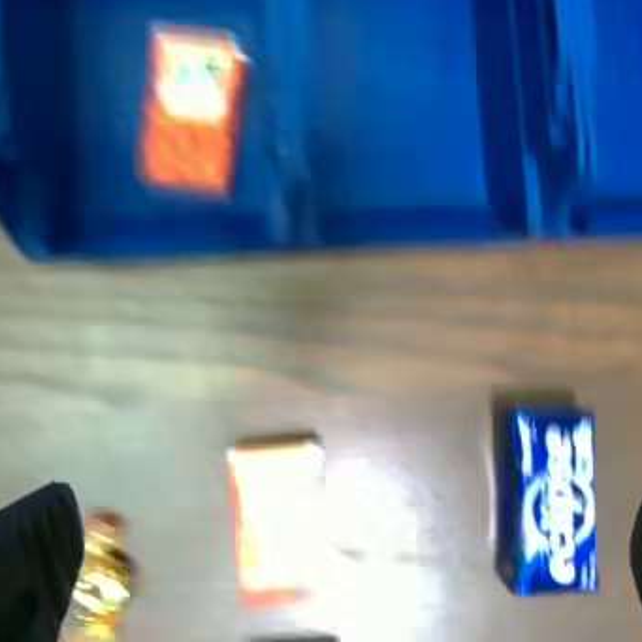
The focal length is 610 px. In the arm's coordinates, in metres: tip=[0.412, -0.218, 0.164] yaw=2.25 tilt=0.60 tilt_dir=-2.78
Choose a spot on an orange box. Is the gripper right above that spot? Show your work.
Orange box: at (198, 61)
Going straight down, the gripper lands at: (286, 427)
Error right in the picture ~ -0.041 m
Error up in the picture ~ 0.146 m
Picture right, in the arm's axes = (cos(yaw), sin(yaw)) = (cos(2.25), sin(2.25)) = (-0.628, 0.778)
Picture up, in the arm's axes = (-sin(yaw), cos(yaw)) = (-0.778, -0.628)
Move = error right * picture right + error up * picture up = -0.041 * (-0.628, 0.778) + 0.146 * (-0.778, -0.628) = (-0.088, -0.124) m
Goal = tip + move = (0.412, -0.218) + (-0.088, -0.124) = (0.324, -0.342) m
Length of the move = sqrt((-0.088)**2 + (-0.124)**2) = 0.152 m
Lined up (within 0.02 m)? 0.152 >= 0.02, so no
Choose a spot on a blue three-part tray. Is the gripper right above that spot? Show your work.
Blue three-part tray: at (492, 102)
Going straight down, the gripper lands at: (286, 427)
Error right in the picture ~ 0.086 m
Error up in the picture ~ 0.144 m
Picture right, in the arm's axes = (cos(yaw), sin(yaw)) = (cos(2.25), sin(2.25)) = (-0.628, 0.778)
Picture up, in the arm's axes = (-sin(yaw), cos(yaw)) = (-0.778, -0.628)
Move = error right * picture right + error up * picture up = 0.086 * (-0.628, 0.778) + 0.144 * (-0.778, -0.628) = (-0.166, -0.024) m
Goal = tip + move = (0.412, -0.218) + (-0.166, -0.024) = (0.246, -0.242) m
Length of the move = sqrt((-0.166)**2 + (-0.024)**2) = 0.168 m
Lined up (within 0.02 m)? 0.168 >= 0.02, so no
